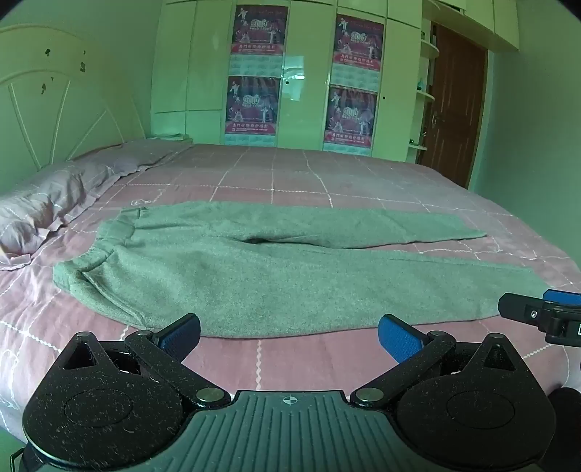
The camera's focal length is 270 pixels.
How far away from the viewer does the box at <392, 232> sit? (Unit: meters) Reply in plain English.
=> I'd need a view that shows the box, and this one doesn't.
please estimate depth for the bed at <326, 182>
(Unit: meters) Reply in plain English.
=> The bed at <326, 182> sits 0.858 m from the camera.
